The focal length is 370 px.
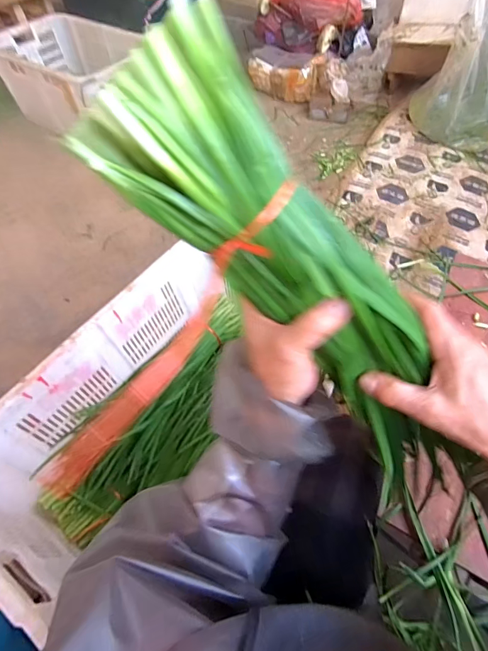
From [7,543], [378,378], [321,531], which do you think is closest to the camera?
[378,378]

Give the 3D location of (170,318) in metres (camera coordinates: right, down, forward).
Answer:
(-0.177, -0.024, 0.961)

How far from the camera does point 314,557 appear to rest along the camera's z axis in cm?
45.8

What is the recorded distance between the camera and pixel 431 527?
1.796ft

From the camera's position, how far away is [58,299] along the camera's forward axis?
4.353 feet

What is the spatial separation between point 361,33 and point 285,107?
79.2 centimetres

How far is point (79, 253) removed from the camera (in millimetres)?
1430

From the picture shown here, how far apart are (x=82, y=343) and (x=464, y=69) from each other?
1.859 metres

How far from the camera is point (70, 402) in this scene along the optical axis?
0.827 m

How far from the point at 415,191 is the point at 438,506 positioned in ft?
4.344

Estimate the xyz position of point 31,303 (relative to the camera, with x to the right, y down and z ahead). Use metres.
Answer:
(-0.699, -0.085, 1.316)

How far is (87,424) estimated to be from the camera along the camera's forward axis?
2.916ft

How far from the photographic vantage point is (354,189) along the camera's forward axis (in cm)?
148.8

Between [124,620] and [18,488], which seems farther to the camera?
[18,488]

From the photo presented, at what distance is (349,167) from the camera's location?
1.609 meters

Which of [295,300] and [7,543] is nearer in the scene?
[295,300]

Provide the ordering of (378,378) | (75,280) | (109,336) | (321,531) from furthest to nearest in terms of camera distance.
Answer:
1. (75,280)
2. (109,336)
3. (321,531)
4. (378,378)

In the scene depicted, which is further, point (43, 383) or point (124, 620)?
point (43, 383)

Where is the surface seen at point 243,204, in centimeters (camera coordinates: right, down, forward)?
(0.1, -7.4, 22.0)

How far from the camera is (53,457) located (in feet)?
2.788

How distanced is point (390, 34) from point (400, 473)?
228.6cm

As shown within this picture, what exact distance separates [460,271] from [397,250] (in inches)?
21.57

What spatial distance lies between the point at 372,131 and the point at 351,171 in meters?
0.439
